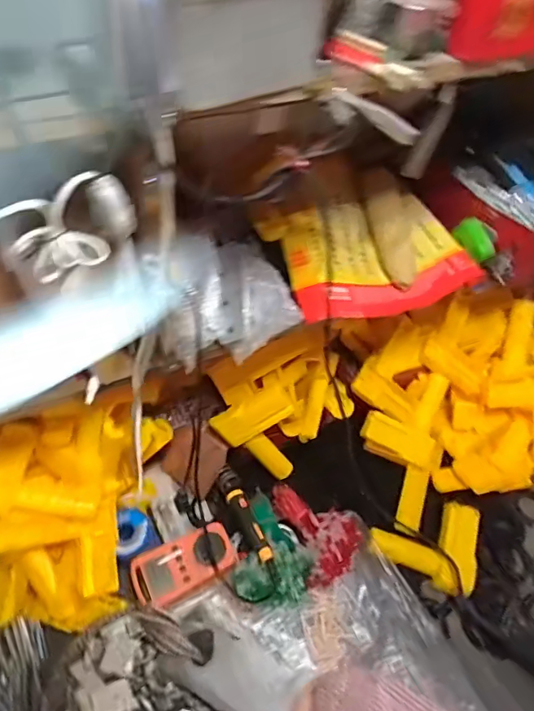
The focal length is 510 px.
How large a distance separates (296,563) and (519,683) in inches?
12.26

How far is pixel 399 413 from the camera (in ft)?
2.522

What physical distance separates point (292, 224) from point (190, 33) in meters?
0.345

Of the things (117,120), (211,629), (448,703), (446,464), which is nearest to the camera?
(117,120)

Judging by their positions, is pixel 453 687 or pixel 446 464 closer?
pixel 453 687

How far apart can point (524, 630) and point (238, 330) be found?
20.37 inches

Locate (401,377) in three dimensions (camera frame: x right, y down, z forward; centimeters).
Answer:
(20.7, 3.1, 79.9)

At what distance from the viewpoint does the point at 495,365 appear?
0.800m

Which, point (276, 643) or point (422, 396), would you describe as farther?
point (422, 396)

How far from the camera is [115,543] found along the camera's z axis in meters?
0.659

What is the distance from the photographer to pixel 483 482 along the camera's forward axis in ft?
2.504

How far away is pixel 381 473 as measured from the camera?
79.3 centimetres

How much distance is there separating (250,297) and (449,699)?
0.524 metres

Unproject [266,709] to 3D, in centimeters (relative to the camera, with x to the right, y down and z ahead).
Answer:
(-0.1, 29.9, 46.1)

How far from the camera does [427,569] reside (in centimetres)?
70.6

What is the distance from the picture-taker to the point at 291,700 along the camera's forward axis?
456mm

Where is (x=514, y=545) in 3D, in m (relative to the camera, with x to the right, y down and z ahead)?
(0.345, 0.263, 0.746)

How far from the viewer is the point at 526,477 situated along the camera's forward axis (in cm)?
76.9

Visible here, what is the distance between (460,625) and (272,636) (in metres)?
0.247

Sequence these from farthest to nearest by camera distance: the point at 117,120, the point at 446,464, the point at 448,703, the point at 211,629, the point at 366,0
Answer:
the point at 446,464, the point at 448,703, the point at 211,629, the point at 366,0, the point at 117,120

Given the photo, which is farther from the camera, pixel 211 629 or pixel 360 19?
pixel 211 629

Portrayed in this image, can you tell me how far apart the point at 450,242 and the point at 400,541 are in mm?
403

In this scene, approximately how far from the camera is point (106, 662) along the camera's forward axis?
1.813 ft
